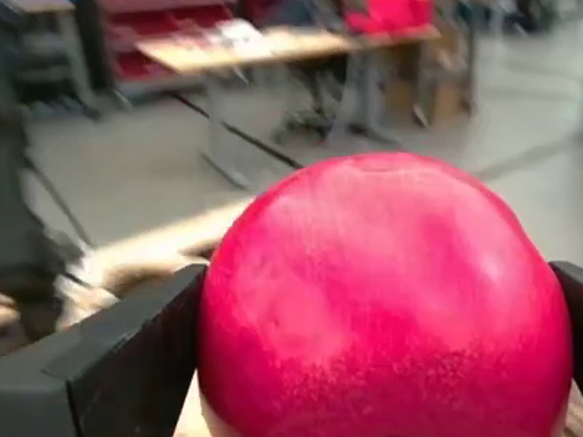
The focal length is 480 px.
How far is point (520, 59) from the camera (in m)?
5.20
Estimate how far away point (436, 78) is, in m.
3.50
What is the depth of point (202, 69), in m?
2.34
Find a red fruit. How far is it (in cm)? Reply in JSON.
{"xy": [387, 345], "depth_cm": 7.5}
